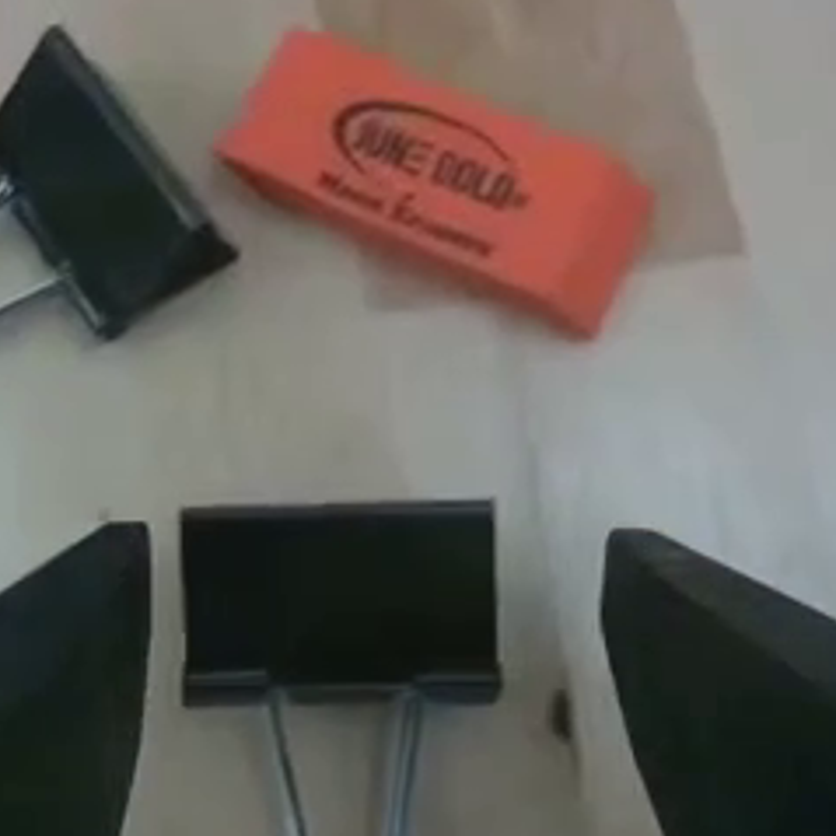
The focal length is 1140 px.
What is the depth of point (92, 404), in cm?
13.6
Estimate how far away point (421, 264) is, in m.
0.136
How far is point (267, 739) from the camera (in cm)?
12.4
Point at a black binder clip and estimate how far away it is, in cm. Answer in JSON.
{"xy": [341, 599], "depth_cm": 11.7}
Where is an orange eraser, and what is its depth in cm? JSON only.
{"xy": [428, 131], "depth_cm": 13.6}
